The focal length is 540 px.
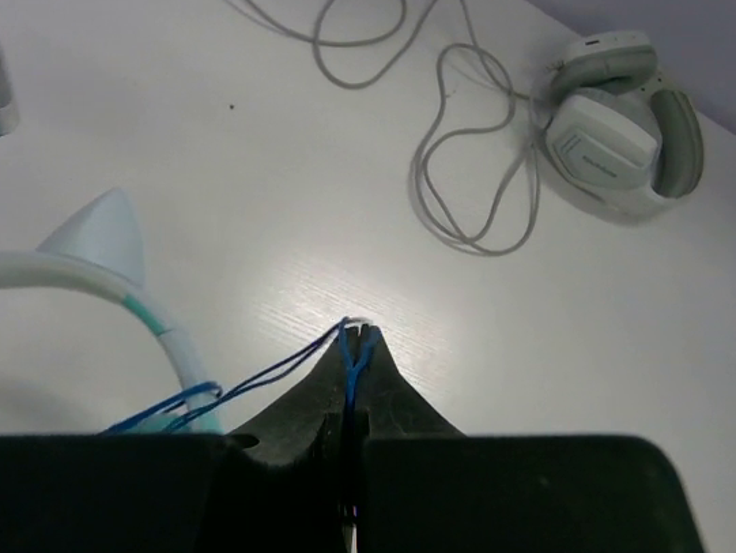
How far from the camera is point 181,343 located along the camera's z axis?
226 mm

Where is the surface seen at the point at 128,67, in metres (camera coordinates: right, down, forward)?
(-0.203, -0.177, 0.455)

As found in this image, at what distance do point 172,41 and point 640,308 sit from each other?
52.4cm

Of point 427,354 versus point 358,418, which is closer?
point 358,418

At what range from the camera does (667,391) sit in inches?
21.04

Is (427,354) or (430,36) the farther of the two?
(430,36)

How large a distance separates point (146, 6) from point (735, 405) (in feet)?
2.304

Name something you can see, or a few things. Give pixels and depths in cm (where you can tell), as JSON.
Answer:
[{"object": "headband", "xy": [159, 327], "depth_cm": 22.4}, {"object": "blue cable", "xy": [268, 375]}]

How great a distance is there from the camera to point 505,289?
0.509 meters

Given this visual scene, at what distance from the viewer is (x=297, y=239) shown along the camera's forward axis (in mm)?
460

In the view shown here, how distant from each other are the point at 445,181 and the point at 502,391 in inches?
8.06

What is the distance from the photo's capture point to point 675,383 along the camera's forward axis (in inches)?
21.26

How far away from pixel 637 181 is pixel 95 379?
0.504 meters

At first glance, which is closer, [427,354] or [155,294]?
[155,294]

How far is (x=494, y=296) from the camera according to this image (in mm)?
504

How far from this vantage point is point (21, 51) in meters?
0.431

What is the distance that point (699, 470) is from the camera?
1.701 ft

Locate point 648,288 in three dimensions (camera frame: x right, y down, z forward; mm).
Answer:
(299, 12, 564)
